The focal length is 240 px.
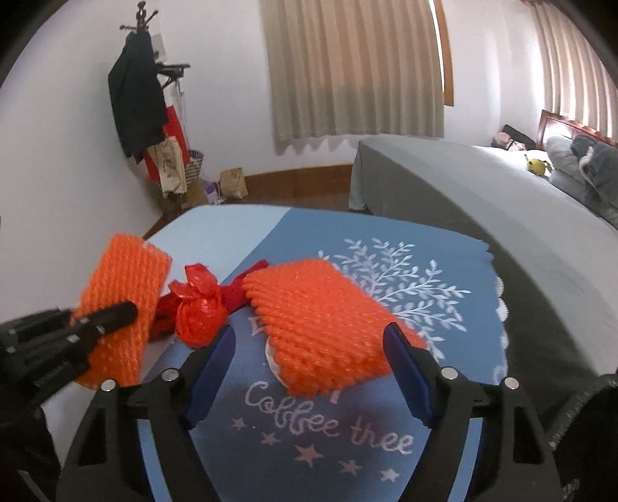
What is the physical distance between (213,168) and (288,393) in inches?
86.56

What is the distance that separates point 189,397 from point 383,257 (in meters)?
0.261

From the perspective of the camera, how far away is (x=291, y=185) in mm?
2075

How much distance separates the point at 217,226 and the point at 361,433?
38.4cm

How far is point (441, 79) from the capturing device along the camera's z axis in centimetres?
142.3

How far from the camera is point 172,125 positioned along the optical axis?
3.307 feet

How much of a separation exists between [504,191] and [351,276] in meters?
0.744

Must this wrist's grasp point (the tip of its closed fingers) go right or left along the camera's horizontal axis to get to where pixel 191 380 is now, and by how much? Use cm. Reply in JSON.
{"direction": "left", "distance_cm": 4.3}

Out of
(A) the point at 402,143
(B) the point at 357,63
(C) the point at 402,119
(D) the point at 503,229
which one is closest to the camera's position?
(D) the point at 503,229

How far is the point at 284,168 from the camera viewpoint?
2017 mm

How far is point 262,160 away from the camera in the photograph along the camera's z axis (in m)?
1.947

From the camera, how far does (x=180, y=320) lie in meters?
0.185

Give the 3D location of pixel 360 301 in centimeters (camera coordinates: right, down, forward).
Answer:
(3.8, 2.9, 17.5)

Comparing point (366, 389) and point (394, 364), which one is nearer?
point (394, 364)

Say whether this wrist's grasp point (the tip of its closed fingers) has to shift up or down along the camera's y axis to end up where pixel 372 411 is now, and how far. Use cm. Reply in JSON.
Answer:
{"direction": "down", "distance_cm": 7.0}

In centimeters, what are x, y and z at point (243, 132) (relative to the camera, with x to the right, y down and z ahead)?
(-57.7, -112.5, 176.4)

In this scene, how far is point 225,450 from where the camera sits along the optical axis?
0.401ft

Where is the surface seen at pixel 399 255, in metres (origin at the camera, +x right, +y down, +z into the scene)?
(0.112, -0.010, 0.283)

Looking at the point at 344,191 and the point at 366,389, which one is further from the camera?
the point at 344,191

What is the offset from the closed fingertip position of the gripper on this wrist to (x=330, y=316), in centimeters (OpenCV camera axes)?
(1.3, 0.0, 2.9)

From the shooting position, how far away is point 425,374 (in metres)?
0.071

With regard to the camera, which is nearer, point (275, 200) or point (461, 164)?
point (461, 164)

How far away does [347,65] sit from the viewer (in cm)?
141.3

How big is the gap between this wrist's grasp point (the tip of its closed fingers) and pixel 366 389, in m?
0.077

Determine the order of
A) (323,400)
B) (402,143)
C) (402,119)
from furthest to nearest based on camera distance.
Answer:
(402,119) → (402,143) → (323,400)

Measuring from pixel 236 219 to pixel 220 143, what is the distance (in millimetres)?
1812

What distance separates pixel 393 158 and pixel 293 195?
3.643 ft
